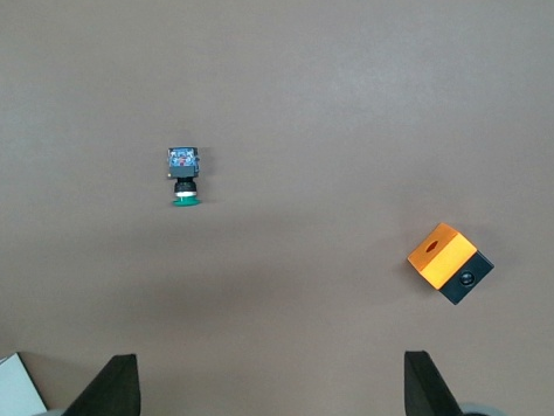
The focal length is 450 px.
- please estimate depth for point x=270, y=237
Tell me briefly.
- The camera depth at point x=270, y=237 is 64.0 centimetres.
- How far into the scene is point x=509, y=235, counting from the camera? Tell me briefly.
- Point x=509, y=235 appears at a camera distance of 61.9 centimetres.
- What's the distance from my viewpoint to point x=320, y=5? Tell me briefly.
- Point x=320, y=5 lies at roughly 58.7 centimetres from the camera.
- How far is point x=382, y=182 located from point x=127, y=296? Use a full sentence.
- Taking depth into account, point x=382, y=182 and point x=127, y=296 are 39.7 centimetres apart.
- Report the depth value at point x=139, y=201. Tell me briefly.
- Point x=139, y=201 has a depth from the camera of 64.4 centimetres.
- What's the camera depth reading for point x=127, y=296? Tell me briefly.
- Point x=127, y=296 appears at a camera distance of 66.5 centimetres.
